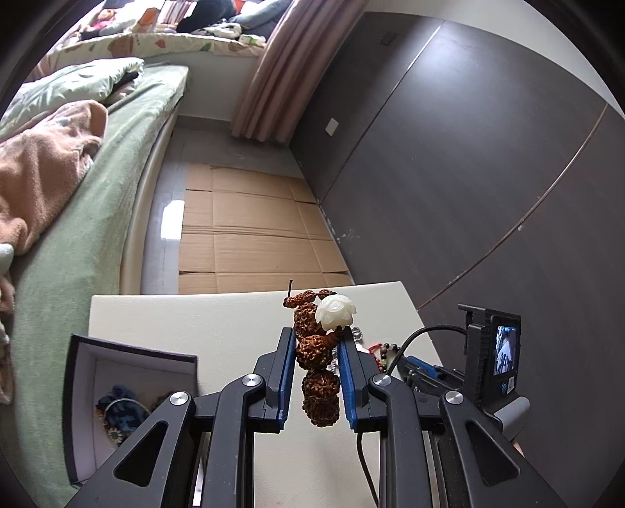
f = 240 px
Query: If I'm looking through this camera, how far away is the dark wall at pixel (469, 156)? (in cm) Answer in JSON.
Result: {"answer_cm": 54.7}
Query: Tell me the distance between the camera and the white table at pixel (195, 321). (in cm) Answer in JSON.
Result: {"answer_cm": 21.1}
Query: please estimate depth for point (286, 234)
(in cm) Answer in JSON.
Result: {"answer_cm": 100.6}
